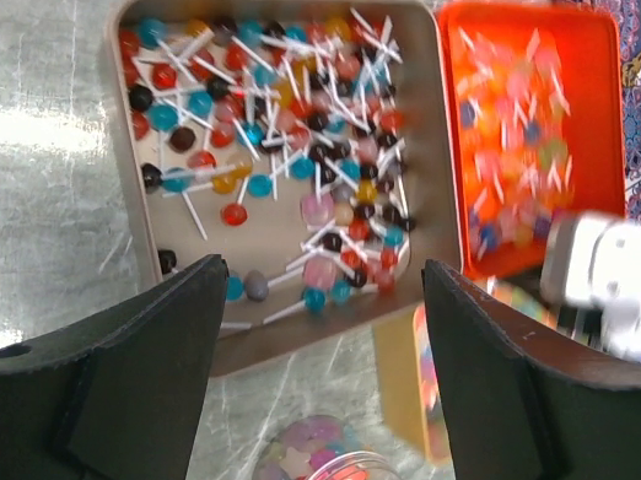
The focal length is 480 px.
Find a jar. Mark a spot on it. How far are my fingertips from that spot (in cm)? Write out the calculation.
Where the fingertips would meet: pixel (324, 269), depth ≈ 14.9 cm
Jar: pixel (316, 460), depth ≈ 28.7 cm
Forward = object depth - fingertip depth = 28.7 - 14.9 = 13.8 cm
Right of the fingertips ≈ -1.0 cm
Down from the fingertips ≈ 13.2 cm
Total distance = sqrt(forward^2 + right^2 + down^2) = sqrt(13.8^2 + (-1.0)^2 + 13.2^2) = 19.1 cm
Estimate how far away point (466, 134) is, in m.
0.368
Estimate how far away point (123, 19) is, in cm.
24.4
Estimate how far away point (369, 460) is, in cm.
29.2
